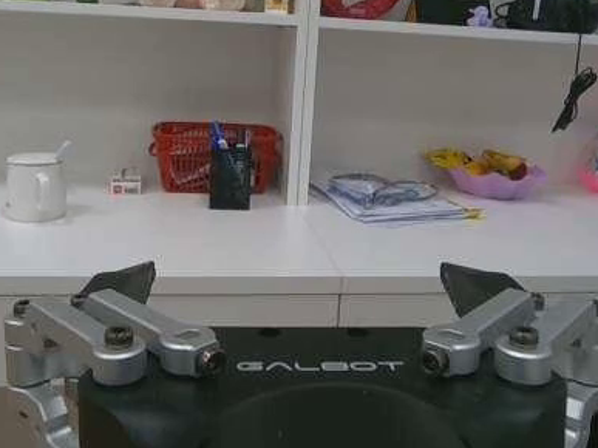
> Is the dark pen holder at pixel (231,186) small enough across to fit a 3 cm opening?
no
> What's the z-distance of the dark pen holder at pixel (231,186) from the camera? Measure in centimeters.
approx. 106 cm
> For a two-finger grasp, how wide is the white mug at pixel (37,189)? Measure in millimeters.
approx. 86 mm
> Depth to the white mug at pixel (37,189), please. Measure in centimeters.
approx. 93 cm
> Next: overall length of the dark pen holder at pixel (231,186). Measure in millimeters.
approx. 108 mm
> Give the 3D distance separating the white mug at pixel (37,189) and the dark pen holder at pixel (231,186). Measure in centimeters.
approx. 32 cm
